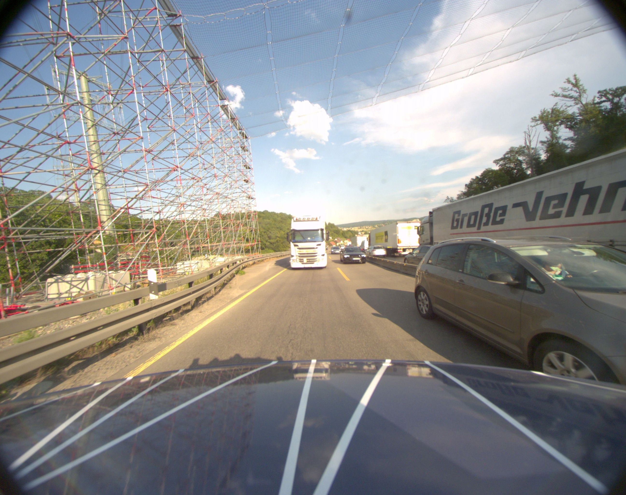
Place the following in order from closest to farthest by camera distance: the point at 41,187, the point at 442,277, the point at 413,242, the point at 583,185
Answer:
the point at 442,277
the point at 583,185
the point at 41,187
the point at 413,242

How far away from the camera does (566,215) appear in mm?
7549

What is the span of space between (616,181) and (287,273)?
13.4 metres

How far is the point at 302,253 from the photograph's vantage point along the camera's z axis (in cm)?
1435

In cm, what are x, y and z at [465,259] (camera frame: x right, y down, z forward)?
(263, 16, 383)

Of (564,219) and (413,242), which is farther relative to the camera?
(413,242)

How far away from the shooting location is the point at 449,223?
14362mm

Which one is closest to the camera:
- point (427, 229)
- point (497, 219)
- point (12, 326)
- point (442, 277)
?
point (442, 277)

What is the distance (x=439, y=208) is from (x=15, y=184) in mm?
20605

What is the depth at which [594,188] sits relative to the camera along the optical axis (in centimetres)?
676

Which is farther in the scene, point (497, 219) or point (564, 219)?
point (497, 219)

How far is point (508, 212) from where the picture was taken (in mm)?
9841

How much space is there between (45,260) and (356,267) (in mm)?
52989

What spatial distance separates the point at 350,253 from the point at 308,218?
20.2 feet

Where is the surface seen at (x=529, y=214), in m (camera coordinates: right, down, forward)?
(8.67, -1.42, 8.87)

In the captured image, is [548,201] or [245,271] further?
[245,271]

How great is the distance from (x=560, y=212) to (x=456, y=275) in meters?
7.93

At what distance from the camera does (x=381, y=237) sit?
3023 centimetres

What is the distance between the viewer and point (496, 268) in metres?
4.35

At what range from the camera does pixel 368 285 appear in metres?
9.12

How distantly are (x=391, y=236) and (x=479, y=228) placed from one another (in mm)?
14126

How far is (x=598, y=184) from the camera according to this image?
6.67 metres

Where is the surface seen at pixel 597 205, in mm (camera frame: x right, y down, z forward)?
(8665, -1350, 6714)
